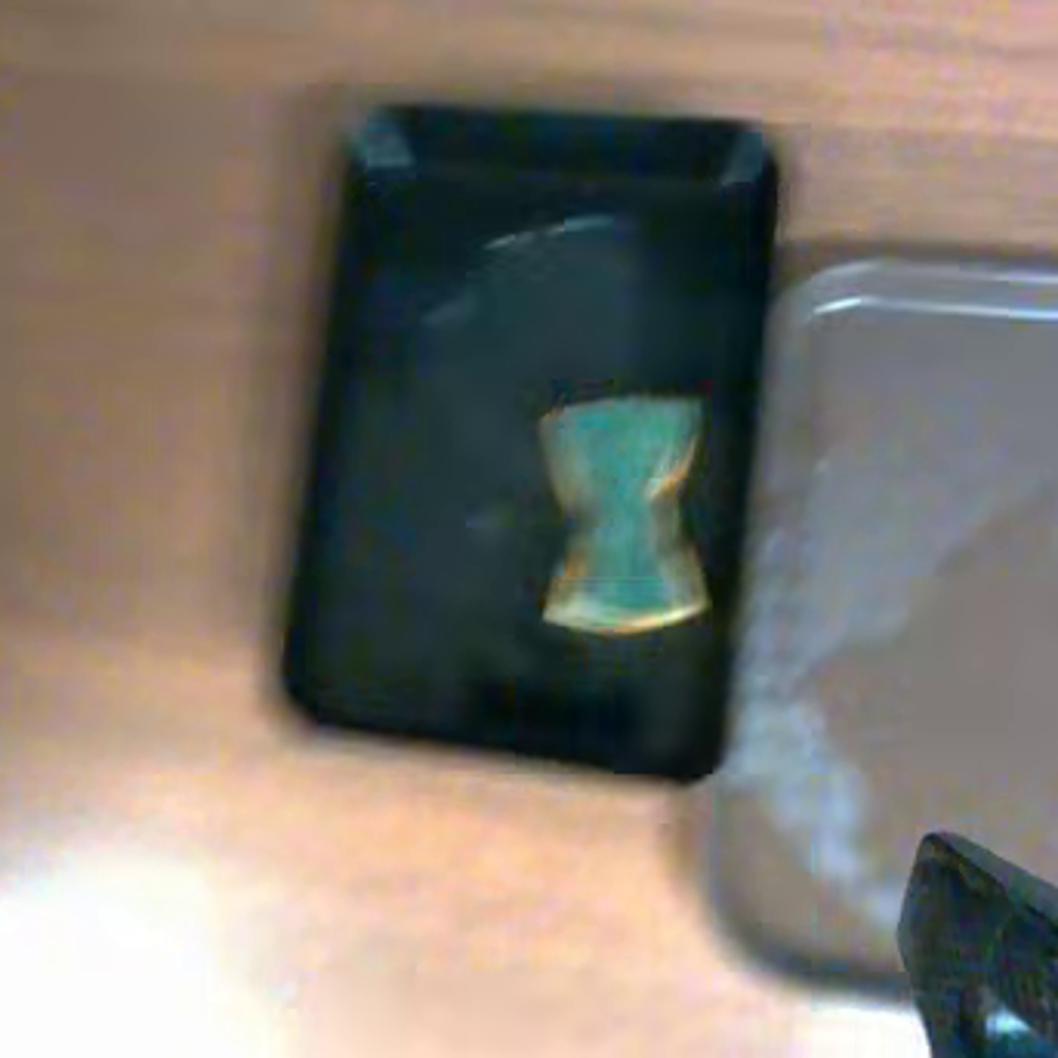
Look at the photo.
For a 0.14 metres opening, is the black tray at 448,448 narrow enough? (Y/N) N.
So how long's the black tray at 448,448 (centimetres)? 26.9 centimetres.
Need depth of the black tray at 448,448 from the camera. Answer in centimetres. 44.6 centimetres.
